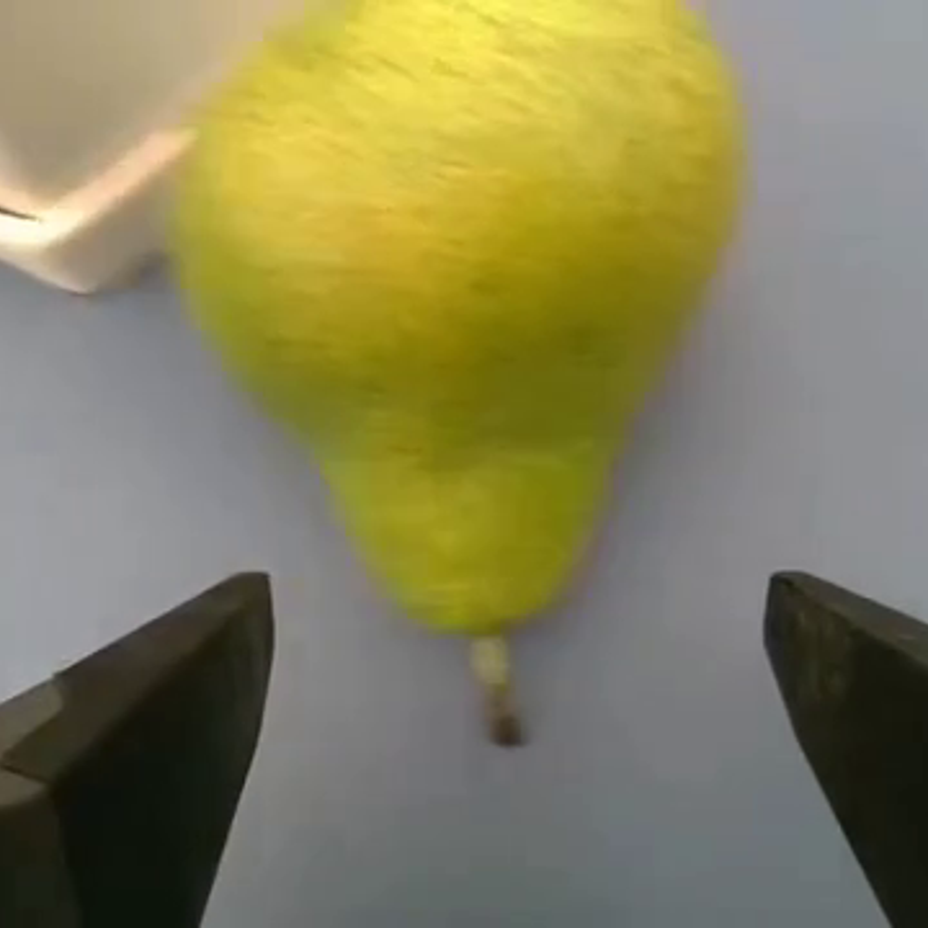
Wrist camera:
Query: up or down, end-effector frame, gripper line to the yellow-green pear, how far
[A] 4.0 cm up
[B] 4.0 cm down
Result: [A]
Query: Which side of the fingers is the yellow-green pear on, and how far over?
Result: 0.8 cm left
